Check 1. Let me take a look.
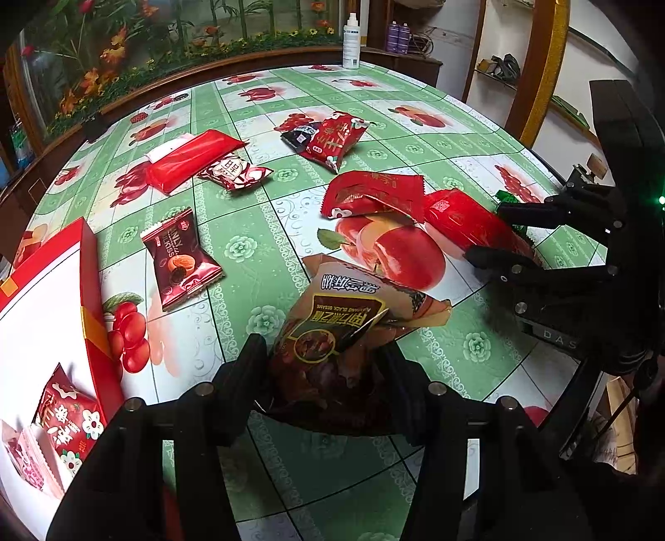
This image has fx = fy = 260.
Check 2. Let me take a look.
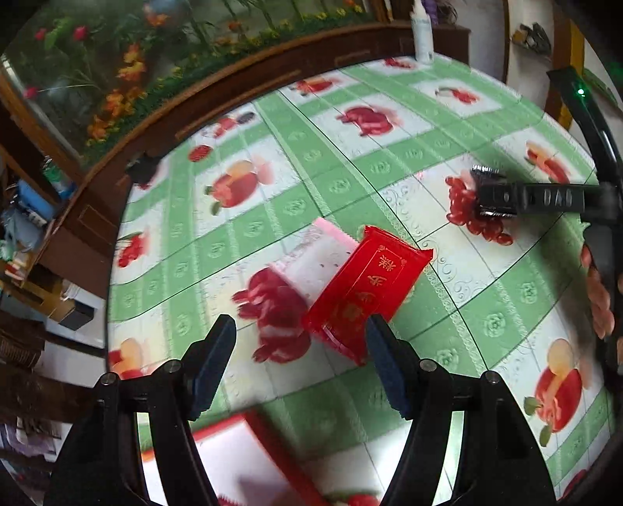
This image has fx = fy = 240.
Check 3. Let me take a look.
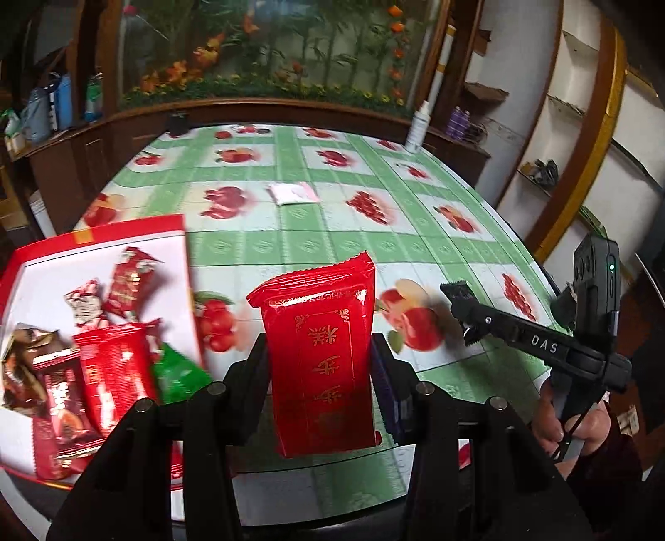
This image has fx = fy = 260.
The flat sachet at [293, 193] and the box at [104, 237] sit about 0.259 m from each other.
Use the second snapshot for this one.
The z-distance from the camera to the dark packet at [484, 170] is 0.188 m.
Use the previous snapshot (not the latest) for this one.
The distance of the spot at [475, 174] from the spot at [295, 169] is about 0.208 m.
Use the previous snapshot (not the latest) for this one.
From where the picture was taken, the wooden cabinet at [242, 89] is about 0.864 m away.
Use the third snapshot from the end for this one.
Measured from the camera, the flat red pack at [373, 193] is 0.167 m away.
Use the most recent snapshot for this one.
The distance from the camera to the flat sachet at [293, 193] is 0.349 m.
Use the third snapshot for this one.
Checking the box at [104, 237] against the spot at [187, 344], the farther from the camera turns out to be the box at [104, 237].
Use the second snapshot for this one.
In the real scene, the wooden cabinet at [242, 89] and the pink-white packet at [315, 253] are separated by 1.031 m, point to point.
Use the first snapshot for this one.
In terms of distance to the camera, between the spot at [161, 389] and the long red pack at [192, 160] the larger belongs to the long red pack at [192, 160].
